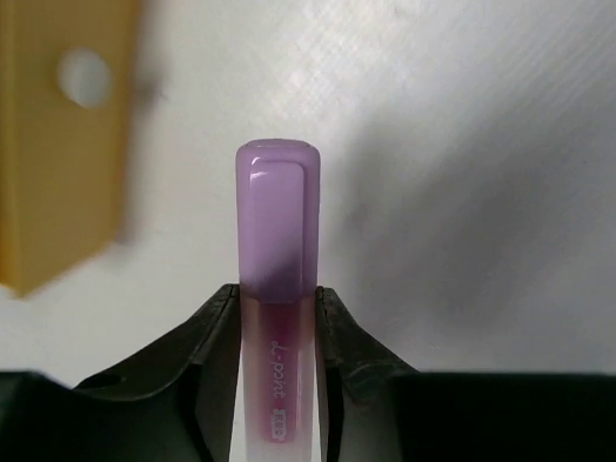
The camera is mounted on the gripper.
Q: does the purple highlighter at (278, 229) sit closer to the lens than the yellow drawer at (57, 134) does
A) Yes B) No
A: A
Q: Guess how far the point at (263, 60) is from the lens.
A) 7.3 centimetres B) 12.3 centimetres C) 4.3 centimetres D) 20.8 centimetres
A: D
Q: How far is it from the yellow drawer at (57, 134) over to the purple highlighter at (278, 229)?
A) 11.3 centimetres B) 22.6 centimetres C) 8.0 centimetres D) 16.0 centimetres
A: A
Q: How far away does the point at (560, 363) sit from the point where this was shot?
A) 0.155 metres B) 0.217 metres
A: B
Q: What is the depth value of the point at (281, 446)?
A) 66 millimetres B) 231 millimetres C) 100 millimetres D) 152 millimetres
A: D
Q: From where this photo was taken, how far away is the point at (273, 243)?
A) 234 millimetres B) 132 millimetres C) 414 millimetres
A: B
